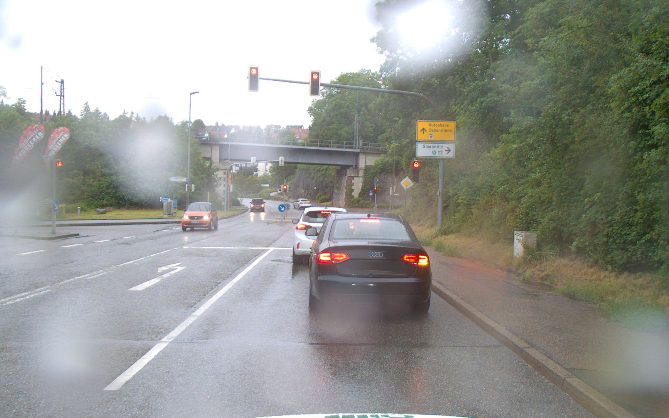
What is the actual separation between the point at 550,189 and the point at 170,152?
5833cm

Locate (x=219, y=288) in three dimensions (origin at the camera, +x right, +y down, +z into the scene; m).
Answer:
(-2.16, 1.42, 10.06)

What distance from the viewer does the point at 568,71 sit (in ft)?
42.1

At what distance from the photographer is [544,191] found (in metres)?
13.7

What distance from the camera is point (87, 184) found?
6034cm

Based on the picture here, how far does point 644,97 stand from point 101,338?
812cm

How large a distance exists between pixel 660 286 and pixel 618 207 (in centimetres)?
183

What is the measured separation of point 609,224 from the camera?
10.3 metres

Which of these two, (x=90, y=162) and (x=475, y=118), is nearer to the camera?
(x=475, y=118)

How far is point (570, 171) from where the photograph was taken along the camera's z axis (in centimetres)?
1228

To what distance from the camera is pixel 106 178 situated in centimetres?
6047

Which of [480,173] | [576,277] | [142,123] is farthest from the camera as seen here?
[142,123]

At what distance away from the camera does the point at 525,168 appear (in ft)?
49.6

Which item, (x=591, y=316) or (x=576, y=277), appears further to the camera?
(x=576, y=277)

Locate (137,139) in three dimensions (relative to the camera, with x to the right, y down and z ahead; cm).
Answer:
(-2525, -789, 7020)

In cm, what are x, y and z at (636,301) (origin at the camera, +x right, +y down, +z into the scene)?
(413, 127, 782)

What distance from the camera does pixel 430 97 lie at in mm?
39392

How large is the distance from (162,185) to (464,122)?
4489 cm

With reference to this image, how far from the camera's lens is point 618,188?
33.2 feet

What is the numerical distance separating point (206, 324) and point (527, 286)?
6.27 m

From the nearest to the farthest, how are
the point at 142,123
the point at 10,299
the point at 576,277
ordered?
the point at 10,299 → the point at 576,277 → the point at 142,123

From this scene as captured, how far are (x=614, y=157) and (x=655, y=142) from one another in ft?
2.82

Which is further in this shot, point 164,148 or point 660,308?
point 164,148
